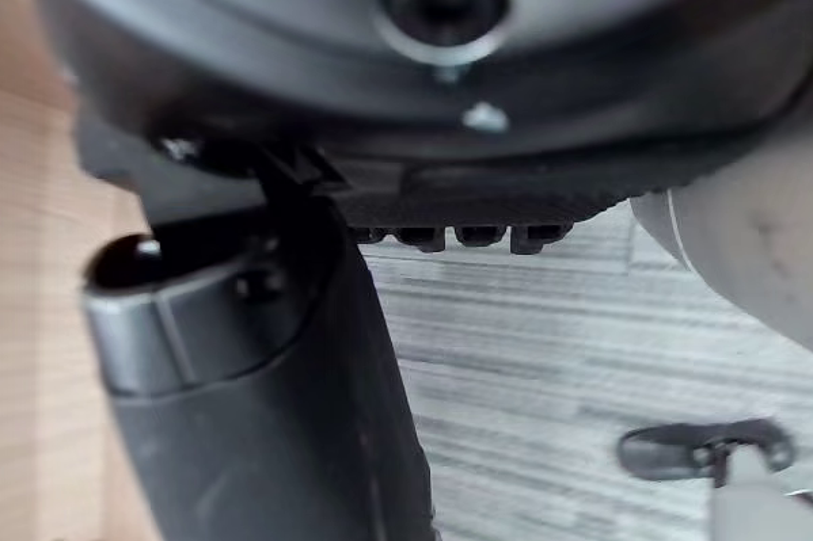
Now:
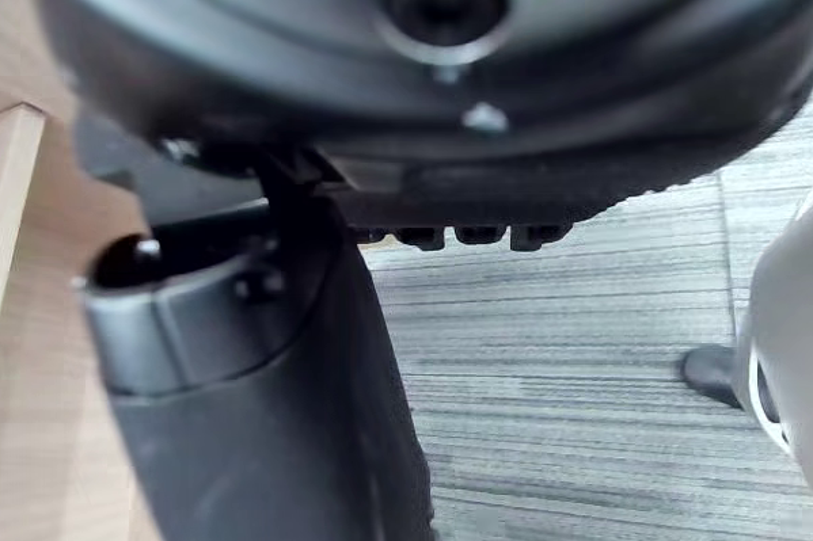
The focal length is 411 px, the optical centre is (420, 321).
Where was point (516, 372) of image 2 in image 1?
hidden
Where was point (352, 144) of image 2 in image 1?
on the gripper
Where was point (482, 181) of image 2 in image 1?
on the gripper
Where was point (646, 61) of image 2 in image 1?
on the gripper
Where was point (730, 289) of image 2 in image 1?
hidden
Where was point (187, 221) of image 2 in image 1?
on the gripper
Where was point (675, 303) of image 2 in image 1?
hidden
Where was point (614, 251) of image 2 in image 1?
hidden
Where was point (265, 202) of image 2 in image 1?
on the gripper
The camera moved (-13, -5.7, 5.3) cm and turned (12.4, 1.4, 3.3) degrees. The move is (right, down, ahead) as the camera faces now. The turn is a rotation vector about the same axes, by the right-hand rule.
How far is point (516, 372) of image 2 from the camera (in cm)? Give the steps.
Same point in image 1: hidden, so can't triangulate
Depth ≈ 59.2 cm
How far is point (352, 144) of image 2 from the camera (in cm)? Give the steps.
Same point in image 1: it moves with the camera, so can't triangulate
Depth ≈ 5.2 cm
